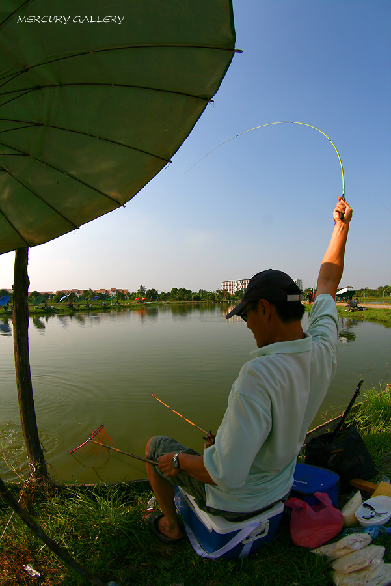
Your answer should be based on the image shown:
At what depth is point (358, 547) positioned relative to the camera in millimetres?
1689

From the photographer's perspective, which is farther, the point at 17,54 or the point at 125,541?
the point at 125,541

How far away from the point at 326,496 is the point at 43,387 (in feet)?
21.4

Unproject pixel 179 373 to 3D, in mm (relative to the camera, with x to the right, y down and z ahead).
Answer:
(-411, 2032, 7957)

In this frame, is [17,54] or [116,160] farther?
[116,160]

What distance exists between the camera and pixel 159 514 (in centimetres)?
207

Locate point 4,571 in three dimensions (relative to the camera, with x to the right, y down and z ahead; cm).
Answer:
(-112, 163, 184)

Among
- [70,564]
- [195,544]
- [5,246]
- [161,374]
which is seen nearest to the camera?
[70,564]

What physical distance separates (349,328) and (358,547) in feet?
62.7

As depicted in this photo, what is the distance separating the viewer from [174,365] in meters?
8.80

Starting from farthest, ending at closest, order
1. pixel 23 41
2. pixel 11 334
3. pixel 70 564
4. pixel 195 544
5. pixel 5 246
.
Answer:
pixel 11 334 > pixel 5 246 > pixel 195 544 > pixel 70 564 > pixel 23 41

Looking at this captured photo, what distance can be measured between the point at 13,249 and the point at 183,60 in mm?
1674

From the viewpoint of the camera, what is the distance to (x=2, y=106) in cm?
150

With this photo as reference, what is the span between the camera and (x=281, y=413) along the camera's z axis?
1.21 meters

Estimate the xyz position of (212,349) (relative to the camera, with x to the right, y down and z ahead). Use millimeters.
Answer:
(603, 2029, 11211)

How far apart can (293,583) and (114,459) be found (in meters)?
2.89

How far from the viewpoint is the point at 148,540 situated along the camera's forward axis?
2.02 m

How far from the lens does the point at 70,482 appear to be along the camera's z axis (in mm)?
3178

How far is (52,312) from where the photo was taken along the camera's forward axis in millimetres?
39562

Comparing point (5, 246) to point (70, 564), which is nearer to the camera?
point (70, 564)

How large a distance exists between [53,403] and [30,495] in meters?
3.66

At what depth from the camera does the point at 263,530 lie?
1.71 meters

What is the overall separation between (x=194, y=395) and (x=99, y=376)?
9.50 ft
